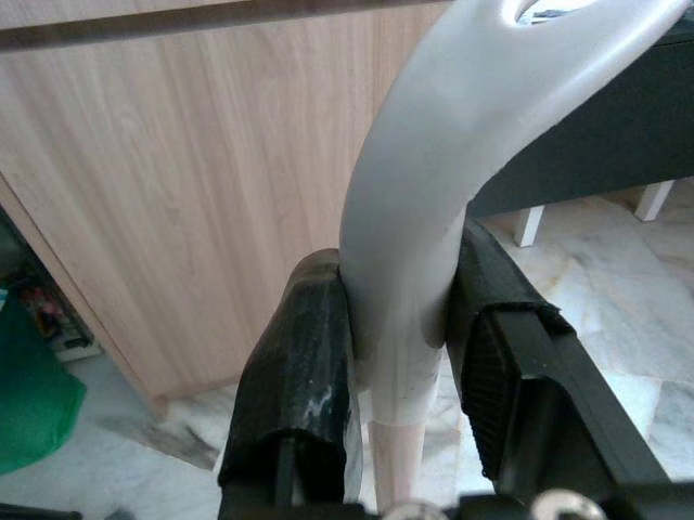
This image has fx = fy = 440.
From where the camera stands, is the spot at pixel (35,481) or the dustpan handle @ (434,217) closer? The dustpan handle @ (434,217).
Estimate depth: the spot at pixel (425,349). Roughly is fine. 8 cm.
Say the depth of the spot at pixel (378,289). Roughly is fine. 7 cm.
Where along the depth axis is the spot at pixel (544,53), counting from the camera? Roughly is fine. 6 cm.
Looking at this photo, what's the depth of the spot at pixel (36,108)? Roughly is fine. 45 cm.
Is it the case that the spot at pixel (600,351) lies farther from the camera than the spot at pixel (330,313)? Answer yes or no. Yes.
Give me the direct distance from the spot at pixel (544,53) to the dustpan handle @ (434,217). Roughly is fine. 3 cm.
